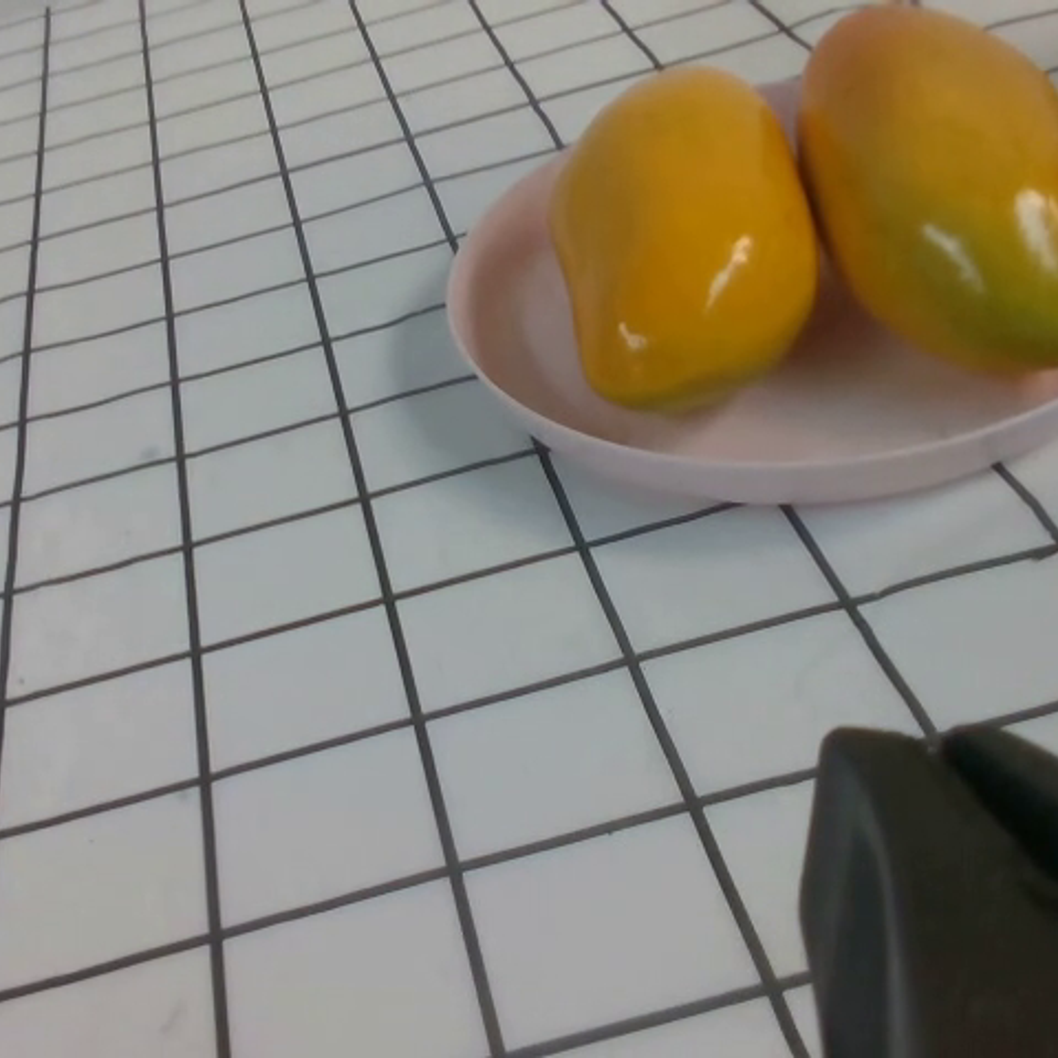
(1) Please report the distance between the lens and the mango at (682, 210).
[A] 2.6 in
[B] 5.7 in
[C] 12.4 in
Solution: [C]
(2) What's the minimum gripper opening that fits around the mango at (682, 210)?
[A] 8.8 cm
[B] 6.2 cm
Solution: [B]
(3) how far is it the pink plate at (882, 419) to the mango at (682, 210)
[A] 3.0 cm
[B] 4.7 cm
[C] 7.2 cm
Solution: [C]
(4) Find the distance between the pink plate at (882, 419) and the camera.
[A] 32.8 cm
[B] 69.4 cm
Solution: [A]
